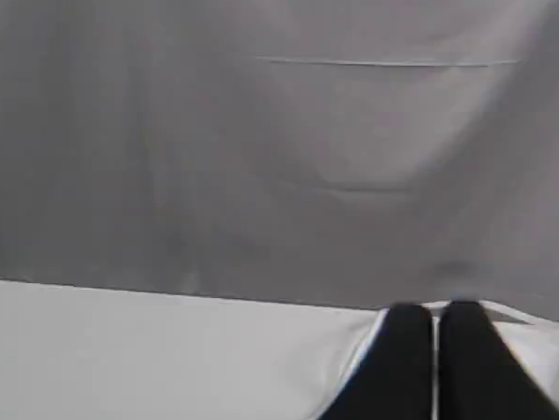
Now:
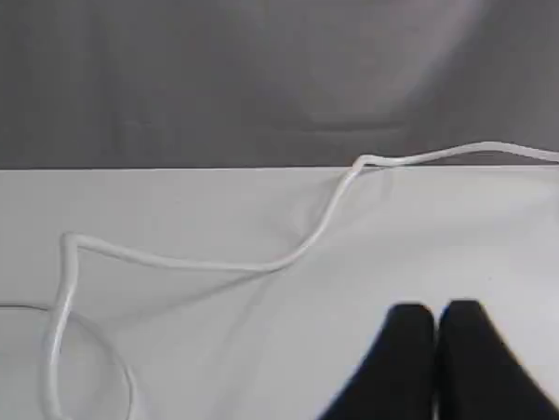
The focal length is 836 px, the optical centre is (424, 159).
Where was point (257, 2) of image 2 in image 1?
[286, 71]
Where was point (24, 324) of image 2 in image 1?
out of view
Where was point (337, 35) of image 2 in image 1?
[357, 107]
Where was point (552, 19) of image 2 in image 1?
[557, 112]
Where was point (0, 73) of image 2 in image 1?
[43, 111]
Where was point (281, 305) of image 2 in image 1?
out of view
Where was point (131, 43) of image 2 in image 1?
[167, 96]
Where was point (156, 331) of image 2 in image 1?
out of view
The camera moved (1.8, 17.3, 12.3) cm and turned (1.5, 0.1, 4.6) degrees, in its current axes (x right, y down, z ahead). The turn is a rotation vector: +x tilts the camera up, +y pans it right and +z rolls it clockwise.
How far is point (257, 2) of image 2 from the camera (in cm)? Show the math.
Same point in image 1: (286, 71)
Lens distortion: small
Corrected for the turn = (286, 71) rotated by (-1.5, -0.1, -4.6) degrees = (279, 104)
Parallax in y = 104 - 2 = 102 px
Pixels from centre = 104 - 159 = -55 px
Depth = (focal length · move down - pixels from centre · move ahead) / parallax = (836 · 17.3 - (-55) · 12.3) / 102 = (14462.8 - (-676.5)) / 102 = 15139.3 / 102 = 148.4 cm
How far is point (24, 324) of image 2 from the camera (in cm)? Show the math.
Same point in image 1: out of view, so can't triangulate
Depth ≈ 52.2 cm
